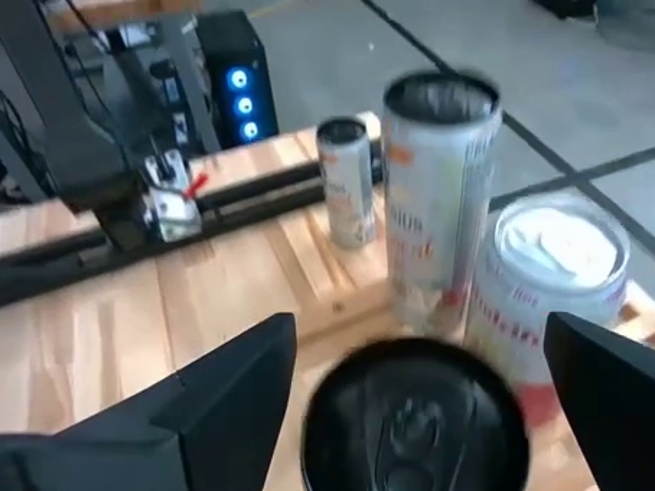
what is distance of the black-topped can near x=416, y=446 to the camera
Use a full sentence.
Along the camera's viewing axis, the black-topped can near x=416, y=446 is 10.9 cm out.
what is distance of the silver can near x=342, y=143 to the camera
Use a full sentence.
Along the camera's viewing axis, the silver can near x=342, y=143 is 49.2 cm out.
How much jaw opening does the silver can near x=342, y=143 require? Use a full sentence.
To fit around the silver can near x=342, y=143, the fingers should spread 5.2 cm.
